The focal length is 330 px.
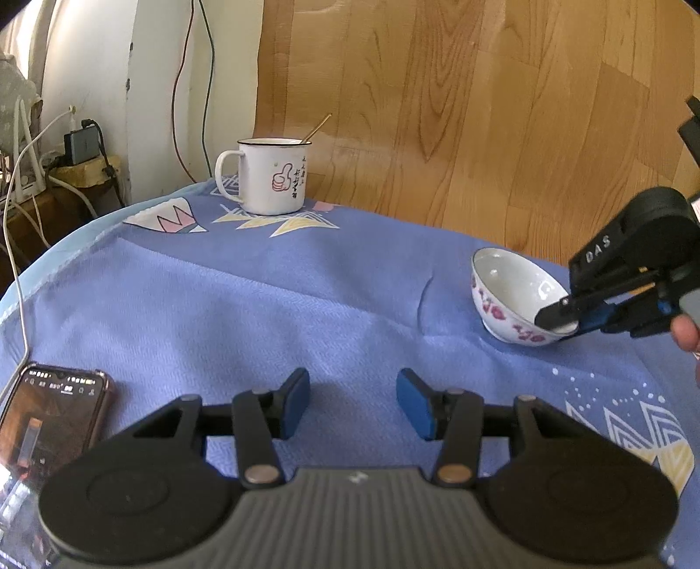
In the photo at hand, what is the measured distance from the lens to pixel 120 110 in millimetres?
337

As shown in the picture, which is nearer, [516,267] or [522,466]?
[522,466]

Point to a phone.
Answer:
(48, 416)

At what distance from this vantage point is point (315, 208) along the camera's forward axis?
404mm

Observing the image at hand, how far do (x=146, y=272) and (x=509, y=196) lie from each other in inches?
17.62

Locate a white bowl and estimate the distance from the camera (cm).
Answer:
[510, 293], 23.2 cm

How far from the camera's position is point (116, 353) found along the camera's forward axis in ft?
0.513

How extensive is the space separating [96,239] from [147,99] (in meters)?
0.305

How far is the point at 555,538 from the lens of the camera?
0.119 feet

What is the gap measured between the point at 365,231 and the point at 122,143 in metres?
0.416

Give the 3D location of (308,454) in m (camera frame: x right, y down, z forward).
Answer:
(-0.022, 0.067, 0.129)

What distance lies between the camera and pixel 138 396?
138mm

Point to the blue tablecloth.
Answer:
(306,298)

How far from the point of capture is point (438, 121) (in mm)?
391

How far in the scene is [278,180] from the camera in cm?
34.6

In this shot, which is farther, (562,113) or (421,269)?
(562,113)

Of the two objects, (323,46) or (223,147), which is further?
(223,147)

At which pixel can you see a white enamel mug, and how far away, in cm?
(271, 175), 34.1 cm

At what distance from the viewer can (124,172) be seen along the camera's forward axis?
394 millimetres

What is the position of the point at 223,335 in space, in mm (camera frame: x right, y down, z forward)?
(-81, 21, 185)

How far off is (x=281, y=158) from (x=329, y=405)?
0.936ft
